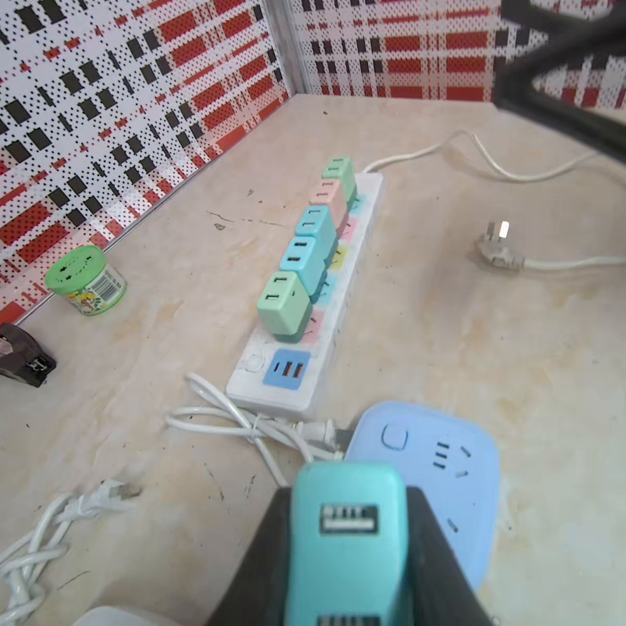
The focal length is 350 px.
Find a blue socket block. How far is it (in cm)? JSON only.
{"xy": [284, 374], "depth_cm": 29.4}
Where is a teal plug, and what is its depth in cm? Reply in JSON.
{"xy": [350, 498], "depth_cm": 7.6}
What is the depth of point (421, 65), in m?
0.635
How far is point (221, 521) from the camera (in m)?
0.263
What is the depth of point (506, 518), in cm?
22.9
